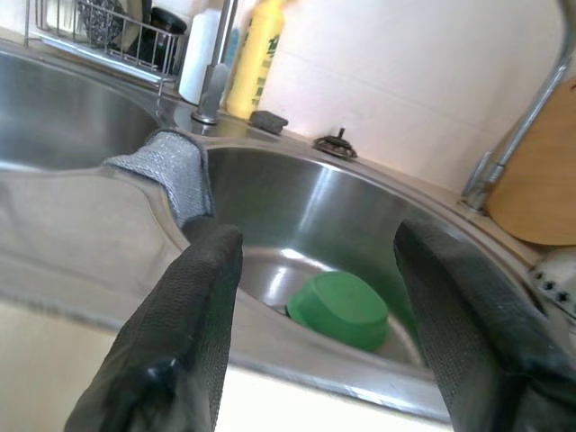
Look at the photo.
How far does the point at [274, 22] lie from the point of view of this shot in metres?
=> approximately 0.525 m
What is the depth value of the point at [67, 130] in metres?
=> approximately 0.528 m
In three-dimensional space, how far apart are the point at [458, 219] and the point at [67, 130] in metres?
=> approximately 0.581 m
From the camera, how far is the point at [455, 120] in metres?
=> approximately 0.623 m
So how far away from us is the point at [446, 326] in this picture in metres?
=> approximately 0.073 m
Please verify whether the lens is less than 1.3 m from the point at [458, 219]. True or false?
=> true
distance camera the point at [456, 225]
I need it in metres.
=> approximately 0.501 m
